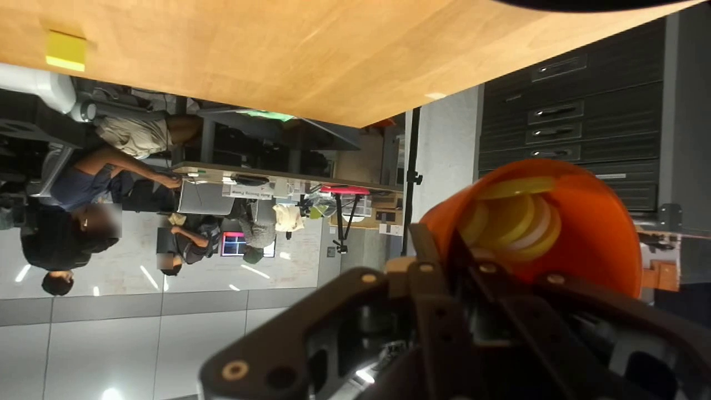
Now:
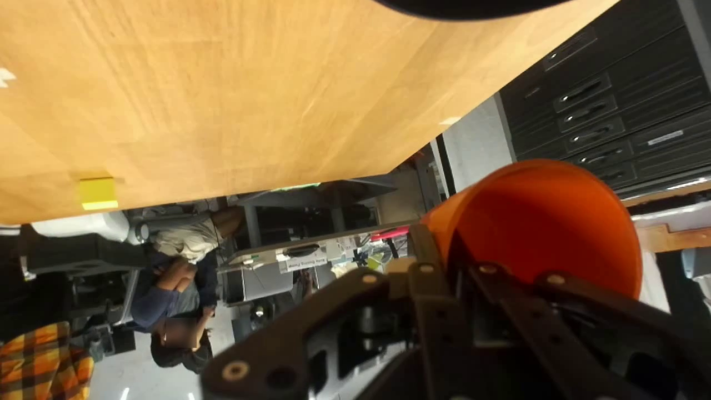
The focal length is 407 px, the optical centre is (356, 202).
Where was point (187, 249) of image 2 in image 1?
[132, 143]
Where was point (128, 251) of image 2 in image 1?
[67, 126]
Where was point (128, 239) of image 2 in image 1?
[71, 113]
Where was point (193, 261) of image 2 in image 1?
[135, 158]
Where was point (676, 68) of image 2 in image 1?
[642, 117]
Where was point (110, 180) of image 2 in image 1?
[83, 41]
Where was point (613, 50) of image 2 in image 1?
[596, 82]
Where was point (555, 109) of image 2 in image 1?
[528, 120]
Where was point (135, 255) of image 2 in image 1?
[73, 132]
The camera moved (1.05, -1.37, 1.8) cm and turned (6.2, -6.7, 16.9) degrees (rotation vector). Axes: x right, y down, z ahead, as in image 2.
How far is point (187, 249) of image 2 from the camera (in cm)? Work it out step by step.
In image 1: (132, 143)
Lens distortion: small
Corrected for the turn = (132, 143) rotated by (-6.2, 6.7, -16.9) degrees = (190, 246)
Shift in x = 190 − 187 = 3 px, too small to triangulate
Depth by eye ≈ 243.0 cm
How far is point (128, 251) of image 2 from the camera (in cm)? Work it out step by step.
In image 1: (67, 126)
Lens distortion: small
Corrected for the turn = (67, 126) rotated by (-6.2, 6.7, -16.9) degrees = (131, 248)
Shift in x = 131 − 128 = 3 px, too small to triangulate
Depth by eye ≈ 176.4 cm
